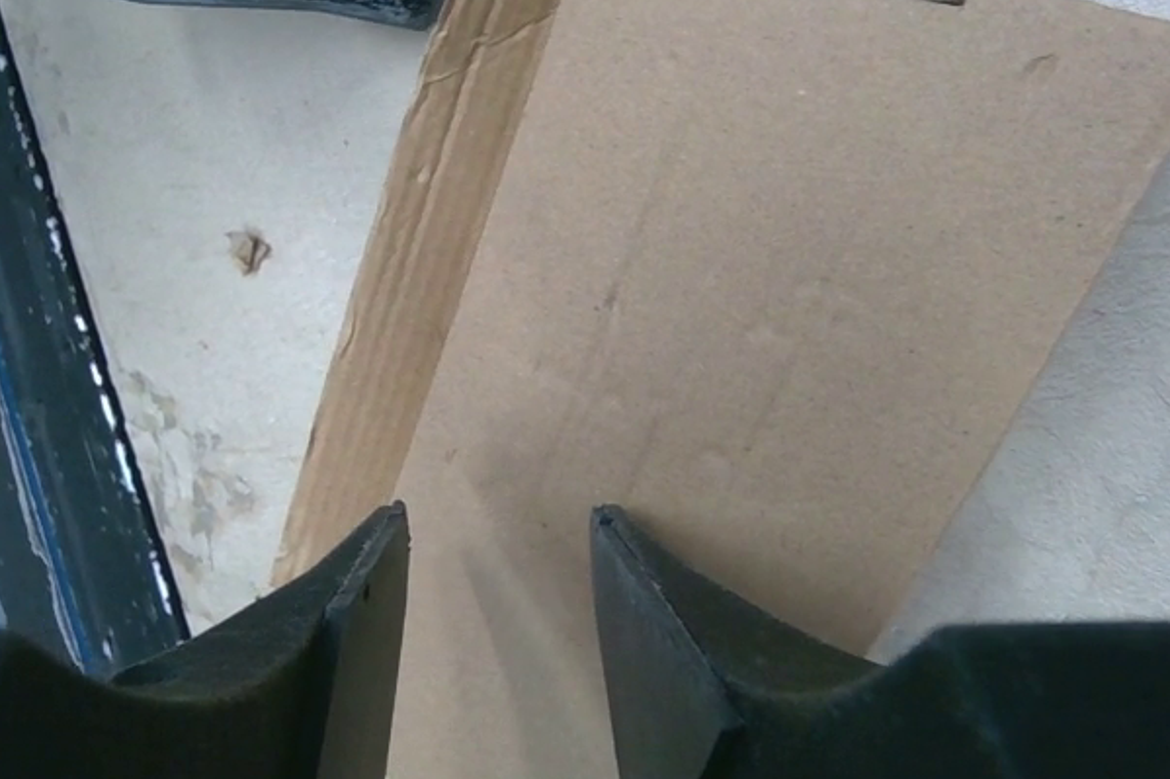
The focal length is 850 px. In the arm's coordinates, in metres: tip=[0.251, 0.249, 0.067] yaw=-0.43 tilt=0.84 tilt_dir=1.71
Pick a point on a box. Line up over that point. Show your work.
Box: pixel (782, 151)
Going straight down, the gripper lands at: (533, 484)
Error right in the image ≈ 0.044 m
Error up in the image ≈ 0.058 m
Image right, in the arm's axes = (cos(yaw), sin(yaw)) = (cos(-0.43), sin(-0.43)) = (0.909, -0.417)
Image up, in the arm's axes = (-sin(yaw), cos(yaw)) = (0.417, 0.909)
Move = error right · image right + error up · image up = 0.044 · (0.909, -0.417) + 0.058 · (0.417, 0.909) = (0.064, 0.034) m
Goal = tip + move = (0.251, 0.249) + (0.064, 0.034) = (0.315, 0.283) m
Distance to move = √(0.064² + 0.034²) = 0.072 m
Lined up before the move (within 0.02 m)? 0.072 ≥ 0.02, so no
